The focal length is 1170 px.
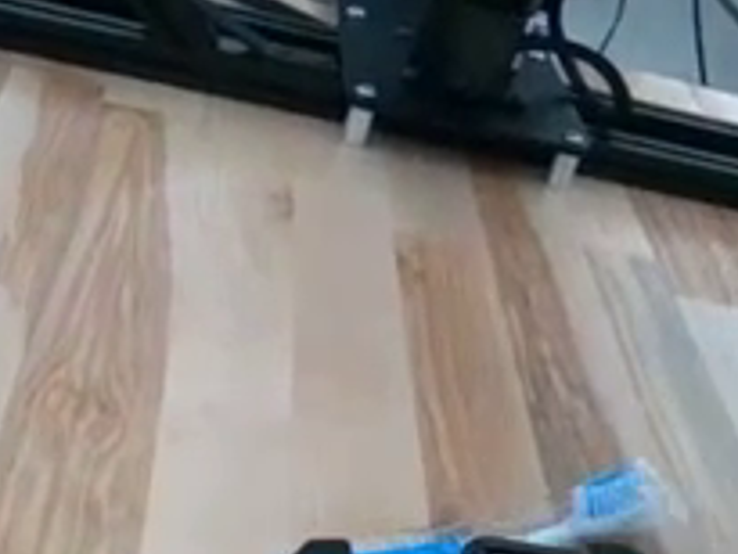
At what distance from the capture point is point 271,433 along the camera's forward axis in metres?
0.377

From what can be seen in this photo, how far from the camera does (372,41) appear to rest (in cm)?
62.2

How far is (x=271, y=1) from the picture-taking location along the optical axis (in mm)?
678

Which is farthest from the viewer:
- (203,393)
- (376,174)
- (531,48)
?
(531,48)

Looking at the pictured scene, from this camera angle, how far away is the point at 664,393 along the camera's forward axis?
0.460 m

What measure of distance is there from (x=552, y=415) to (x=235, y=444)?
0.124m

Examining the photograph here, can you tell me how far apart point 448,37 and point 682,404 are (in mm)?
225

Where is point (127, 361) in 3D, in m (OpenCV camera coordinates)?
(-0.081, 0.029, 0.388)

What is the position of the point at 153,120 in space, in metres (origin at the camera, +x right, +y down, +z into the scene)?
(-0.099, -0.070, 0.542)

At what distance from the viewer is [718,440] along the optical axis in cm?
44.0

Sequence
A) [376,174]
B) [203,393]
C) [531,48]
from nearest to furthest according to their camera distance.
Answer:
[203,393]
[376,174]
[531,48]

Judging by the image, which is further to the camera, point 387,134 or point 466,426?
point 387,134

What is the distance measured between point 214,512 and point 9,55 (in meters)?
0.307

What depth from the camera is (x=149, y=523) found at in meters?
0.329

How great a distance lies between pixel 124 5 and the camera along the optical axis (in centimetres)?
59.5

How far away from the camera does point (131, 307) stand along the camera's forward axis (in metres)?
0.415

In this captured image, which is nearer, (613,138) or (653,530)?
(653,530)

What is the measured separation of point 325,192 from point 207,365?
0.150 metres

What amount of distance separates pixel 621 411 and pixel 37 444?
8.51 inches

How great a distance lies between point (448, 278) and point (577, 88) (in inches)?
7.48

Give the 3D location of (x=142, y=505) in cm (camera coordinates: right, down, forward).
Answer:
(-6.6, 6.7, 33.5)

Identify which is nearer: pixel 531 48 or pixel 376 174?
pixel 376 174

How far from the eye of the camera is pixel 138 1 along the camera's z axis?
0.562m
